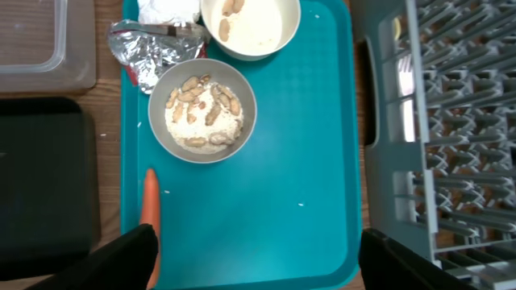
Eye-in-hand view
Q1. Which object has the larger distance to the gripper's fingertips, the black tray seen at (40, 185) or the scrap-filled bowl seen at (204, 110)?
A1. The black tray.

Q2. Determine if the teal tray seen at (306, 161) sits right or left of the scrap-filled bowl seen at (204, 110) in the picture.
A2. Right.

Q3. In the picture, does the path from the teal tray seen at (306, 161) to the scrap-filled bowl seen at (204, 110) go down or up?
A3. Up.

